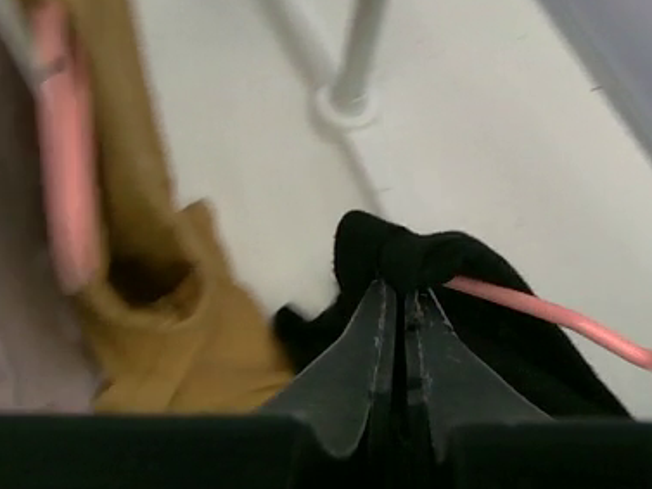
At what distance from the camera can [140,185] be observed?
27.4 centimetres

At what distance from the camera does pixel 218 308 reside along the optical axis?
0.481 meters

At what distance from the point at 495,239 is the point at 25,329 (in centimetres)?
38.3

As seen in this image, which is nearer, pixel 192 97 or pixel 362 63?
pixel 362 63

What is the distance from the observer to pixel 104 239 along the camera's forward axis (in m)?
0.305

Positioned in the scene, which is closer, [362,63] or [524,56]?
[362,63]

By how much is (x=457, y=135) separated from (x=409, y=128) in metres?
0.047

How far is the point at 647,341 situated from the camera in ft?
1.843

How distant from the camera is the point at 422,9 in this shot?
690mm

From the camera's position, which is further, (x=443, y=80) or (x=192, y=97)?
(x=443, y=80)

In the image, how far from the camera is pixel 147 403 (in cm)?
42.5

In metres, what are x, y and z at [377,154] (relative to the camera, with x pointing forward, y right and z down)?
(0.579, 0.045, -0.078)

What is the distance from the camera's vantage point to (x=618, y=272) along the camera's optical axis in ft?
1.929

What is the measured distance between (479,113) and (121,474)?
642 millimetres

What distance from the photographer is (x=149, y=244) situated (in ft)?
1.011

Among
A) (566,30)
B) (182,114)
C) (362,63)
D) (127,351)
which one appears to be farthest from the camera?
(566,30)

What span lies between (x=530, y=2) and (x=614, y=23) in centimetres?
10.3

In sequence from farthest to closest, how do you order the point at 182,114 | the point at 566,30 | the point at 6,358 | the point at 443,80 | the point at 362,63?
the point at 566,30 > the point at 443,80 > the point at 182,114 > the point at 362,63 > the point at 6,358

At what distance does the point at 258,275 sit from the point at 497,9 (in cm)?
40.6

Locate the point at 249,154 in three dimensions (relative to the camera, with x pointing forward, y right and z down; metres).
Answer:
(0.583, -0.063, -0.077)

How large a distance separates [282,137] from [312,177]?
1.81 inches

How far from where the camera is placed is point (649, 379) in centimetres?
54.6

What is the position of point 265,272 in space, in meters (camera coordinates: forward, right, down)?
(0.538, -0.046, 0.021)
